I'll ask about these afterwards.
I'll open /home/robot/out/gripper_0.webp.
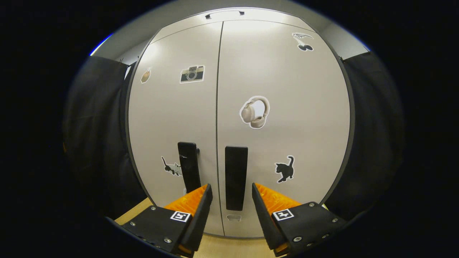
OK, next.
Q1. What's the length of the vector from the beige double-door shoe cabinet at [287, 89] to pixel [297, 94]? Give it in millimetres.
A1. 20

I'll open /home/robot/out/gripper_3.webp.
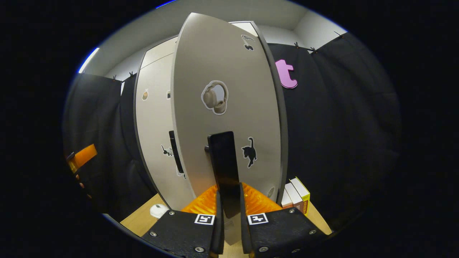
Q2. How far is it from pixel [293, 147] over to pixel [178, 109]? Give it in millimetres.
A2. 670

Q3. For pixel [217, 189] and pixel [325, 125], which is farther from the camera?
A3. pixel [325, 125]

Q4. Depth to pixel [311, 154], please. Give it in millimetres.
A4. 581

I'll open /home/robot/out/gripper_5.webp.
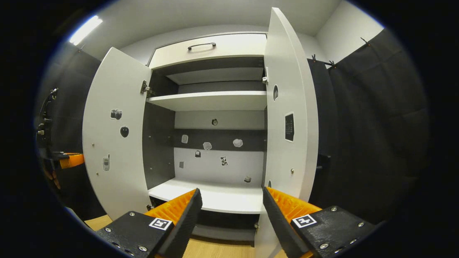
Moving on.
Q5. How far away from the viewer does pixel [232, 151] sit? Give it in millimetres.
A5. 572

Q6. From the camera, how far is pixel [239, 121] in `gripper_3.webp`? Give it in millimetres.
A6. 138

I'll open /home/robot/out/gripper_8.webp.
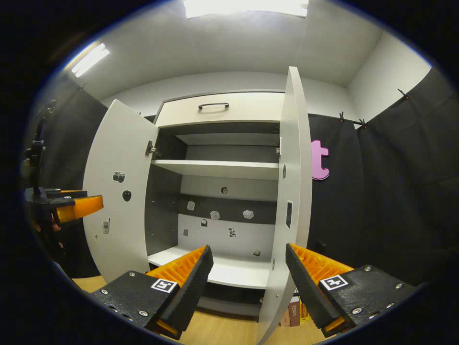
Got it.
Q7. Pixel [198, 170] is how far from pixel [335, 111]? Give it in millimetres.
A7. 1611

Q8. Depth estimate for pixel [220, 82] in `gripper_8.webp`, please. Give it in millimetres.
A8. 1580

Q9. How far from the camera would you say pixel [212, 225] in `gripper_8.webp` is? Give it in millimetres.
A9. 603

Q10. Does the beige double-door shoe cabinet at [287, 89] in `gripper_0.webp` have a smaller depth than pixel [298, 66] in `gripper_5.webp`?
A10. No

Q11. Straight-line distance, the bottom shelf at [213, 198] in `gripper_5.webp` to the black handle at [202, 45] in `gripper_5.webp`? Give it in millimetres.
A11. 625

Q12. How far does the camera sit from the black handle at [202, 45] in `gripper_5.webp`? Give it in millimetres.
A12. 374

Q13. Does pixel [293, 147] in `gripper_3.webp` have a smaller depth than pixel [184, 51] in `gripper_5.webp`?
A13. No

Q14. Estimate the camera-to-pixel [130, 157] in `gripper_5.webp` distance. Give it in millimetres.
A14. 338

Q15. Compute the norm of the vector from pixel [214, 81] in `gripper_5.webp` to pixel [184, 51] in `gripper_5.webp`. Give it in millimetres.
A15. 218

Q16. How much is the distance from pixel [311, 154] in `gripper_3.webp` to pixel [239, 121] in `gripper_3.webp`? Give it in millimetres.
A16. 691

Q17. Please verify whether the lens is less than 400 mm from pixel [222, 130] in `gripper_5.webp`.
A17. No

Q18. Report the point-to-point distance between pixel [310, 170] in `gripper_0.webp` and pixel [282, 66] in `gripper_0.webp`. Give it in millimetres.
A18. 224

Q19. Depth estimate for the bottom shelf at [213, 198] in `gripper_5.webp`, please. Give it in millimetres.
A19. 419

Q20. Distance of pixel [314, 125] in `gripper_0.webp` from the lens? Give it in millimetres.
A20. 159

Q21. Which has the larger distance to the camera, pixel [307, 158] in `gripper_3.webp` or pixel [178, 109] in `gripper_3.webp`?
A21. pixel [307, 158] in `gripper_3.webp`

